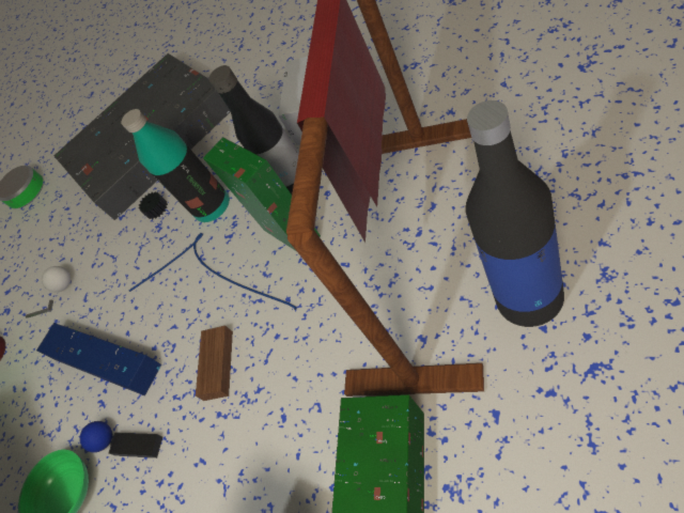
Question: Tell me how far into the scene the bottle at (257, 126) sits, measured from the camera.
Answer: 77.1cm.

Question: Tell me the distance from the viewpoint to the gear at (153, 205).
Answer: 97.4cm.

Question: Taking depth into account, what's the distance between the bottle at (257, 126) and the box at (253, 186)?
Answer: 10.5cm.

